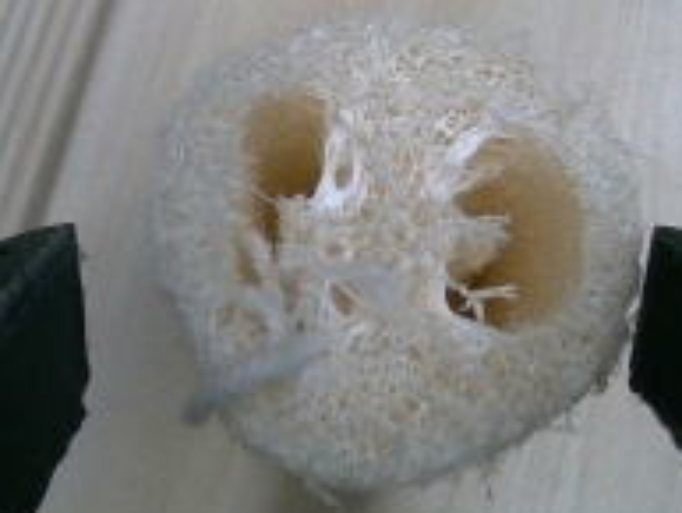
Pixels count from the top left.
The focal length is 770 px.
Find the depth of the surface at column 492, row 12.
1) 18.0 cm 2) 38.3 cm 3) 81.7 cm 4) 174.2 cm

1) 18.0 cm

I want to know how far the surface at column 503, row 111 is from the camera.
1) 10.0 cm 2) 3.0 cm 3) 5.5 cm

1) 10.0 cm

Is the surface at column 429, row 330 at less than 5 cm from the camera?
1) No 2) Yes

1) No

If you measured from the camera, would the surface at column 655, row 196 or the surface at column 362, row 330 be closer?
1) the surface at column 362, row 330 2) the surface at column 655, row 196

1) the surface at column 362, row 330

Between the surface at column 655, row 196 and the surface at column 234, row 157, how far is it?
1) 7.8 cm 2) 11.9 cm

2) 11.9 cm

